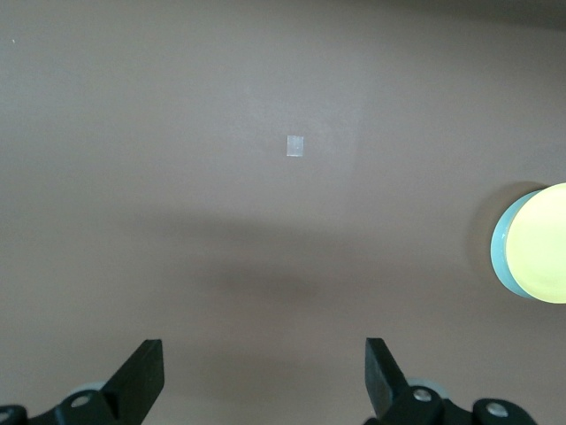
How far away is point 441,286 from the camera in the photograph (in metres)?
0.548

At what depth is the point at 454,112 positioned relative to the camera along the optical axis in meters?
0.507

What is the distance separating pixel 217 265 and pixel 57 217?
0.254 m

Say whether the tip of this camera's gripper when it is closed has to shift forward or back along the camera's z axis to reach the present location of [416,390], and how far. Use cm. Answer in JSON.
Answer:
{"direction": "back", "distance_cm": 5.8}

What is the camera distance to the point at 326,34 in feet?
1.600

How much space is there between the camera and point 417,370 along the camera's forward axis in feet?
1.861

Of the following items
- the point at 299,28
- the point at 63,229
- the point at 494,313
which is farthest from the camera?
the point at 494,313

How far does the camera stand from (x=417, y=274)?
1.784ft

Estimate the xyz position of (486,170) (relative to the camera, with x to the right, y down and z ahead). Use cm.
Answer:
(30.8, -7.0, 52.2)

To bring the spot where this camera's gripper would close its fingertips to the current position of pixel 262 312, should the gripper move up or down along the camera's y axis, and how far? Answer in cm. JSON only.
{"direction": "down", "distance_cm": 9.2}

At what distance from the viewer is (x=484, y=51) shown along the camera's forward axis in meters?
0.496

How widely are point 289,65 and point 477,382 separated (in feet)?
1.958

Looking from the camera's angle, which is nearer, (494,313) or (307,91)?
(307,91)

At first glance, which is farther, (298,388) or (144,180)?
(298,388)

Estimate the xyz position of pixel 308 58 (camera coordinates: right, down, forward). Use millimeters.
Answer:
(32, -227, 492)

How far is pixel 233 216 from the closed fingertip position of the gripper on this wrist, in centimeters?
37.1

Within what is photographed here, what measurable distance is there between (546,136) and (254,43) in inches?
18.12

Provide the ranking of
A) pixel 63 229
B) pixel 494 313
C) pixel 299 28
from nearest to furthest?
pixel 299 28 < pixel 63 229 < pixel 494 313

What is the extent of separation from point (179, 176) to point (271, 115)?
0.536 ft

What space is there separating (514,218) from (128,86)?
606mm

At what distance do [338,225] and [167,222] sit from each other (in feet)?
0.858

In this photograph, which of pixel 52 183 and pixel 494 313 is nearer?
pixel 52 183

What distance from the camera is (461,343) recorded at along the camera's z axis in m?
0.562

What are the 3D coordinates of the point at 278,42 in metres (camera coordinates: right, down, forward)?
(-0.011, -0.249, 0.488)

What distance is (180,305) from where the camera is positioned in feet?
1.781

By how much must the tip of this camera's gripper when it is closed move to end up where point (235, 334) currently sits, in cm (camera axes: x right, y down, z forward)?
(-7.0, 12.8, 38.7)

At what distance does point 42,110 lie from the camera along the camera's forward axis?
0.495 meters
